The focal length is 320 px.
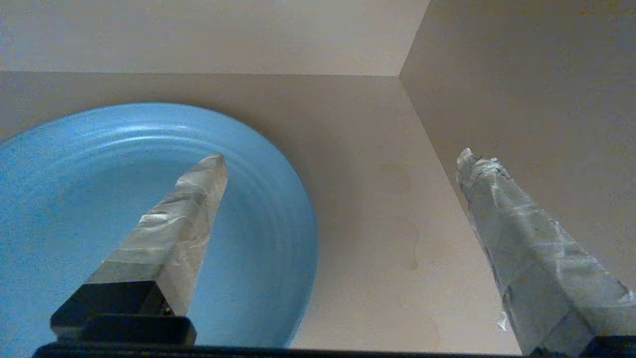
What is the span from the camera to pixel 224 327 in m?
0.17

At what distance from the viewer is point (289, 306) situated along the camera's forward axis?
0.533 feet

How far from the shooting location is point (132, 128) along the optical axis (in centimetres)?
22.0

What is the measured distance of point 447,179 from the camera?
245mm

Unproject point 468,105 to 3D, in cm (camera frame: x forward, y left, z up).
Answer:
(22.4, -10.6, 5.3)

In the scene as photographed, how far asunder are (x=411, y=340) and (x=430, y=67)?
21.1 centimetres

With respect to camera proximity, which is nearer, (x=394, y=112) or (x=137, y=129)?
(x=137, y=129)

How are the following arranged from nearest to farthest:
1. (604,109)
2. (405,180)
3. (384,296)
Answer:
(604,109) < (384,296) < (405,180)

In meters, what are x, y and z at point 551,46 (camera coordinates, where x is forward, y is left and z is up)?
(0.160, -0.119, 0.068)

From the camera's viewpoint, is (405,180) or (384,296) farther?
(405,180)

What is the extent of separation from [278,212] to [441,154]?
0.462 feet

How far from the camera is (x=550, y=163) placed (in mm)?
162

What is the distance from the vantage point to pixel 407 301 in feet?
0.61

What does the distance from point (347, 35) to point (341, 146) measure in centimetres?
10.6

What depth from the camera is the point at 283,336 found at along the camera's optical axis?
149 millimetres

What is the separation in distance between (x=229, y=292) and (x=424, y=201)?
145mm

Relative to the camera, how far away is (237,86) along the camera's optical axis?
0.917 ft

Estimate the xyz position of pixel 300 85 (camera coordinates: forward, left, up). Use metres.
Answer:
(0.291, 0.017, 0.087)

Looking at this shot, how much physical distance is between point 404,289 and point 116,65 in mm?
287

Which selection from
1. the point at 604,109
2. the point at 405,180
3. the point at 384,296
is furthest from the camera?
the point at 405,180

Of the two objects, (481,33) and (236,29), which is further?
(236,29)

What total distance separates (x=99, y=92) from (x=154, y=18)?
0.08 m

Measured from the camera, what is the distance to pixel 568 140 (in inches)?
6.01
